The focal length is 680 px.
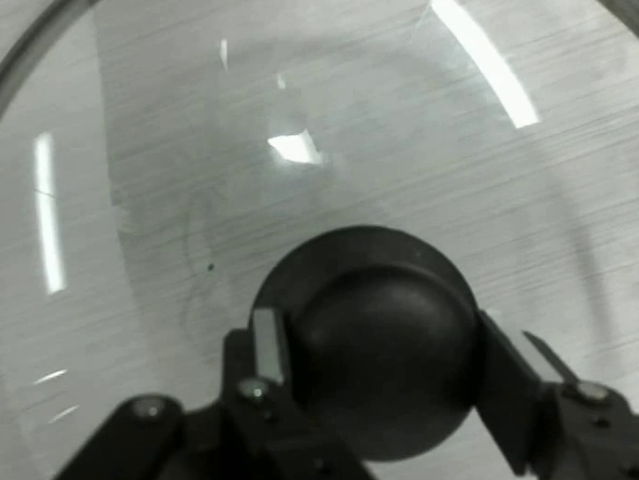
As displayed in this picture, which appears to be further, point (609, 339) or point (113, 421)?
point (609, 339)

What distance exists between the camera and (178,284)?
0.303m

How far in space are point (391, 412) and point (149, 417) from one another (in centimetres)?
6.5

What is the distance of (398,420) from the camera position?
0.514 ft

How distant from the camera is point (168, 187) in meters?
0.298

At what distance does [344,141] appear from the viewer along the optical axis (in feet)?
0.997

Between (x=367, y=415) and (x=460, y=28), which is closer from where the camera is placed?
(x=367, y=415)

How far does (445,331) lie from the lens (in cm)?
15.7

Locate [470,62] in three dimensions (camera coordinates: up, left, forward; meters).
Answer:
(0.076, -0.064, 0.309)

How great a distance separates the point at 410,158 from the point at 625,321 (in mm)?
124

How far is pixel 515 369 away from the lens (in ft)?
0.473

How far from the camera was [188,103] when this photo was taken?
0.972 feet

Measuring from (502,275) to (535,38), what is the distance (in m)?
0.104

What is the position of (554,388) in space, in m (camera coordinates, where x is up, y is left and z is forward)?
(-0.028, -0.044, 0.133)

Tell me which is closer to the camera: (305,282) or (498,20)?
(305,282)

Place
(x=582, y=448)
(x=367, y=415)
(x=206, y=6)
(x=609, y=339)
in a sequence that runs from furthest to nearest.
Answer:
(x=609, y=339) → (x=206, y=6) → (x=367, y=415) → (x=582, y=448)

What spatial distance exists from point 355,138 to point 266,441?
0.213 metres

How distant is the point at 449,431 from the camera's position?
16.1 cm

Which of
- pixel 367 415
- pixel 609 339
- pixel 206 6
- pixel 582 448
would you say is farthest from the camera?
pixel 609 339

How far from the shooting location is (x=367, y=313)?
0.155 m

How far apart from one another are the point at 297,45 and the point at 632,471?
237 mm

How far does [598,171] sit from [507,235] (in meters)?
0.048

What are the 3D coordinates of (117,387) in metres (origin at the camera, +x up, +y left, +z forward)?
(-0.068, 0.094, 0.306)
